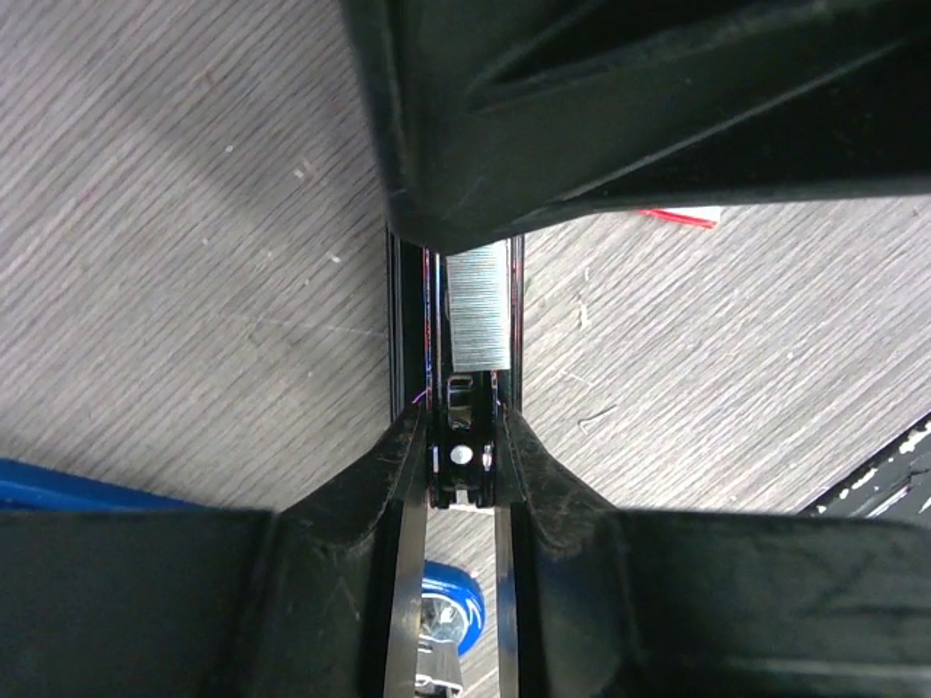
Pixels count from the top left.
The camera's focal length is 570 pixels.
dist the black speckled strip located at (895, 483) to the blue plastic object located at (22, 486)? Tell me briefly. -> Estimated: 279 mm.
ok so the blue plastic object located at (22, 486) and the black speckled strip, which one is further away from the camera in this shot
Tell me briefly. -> Probably the black speckled strip.
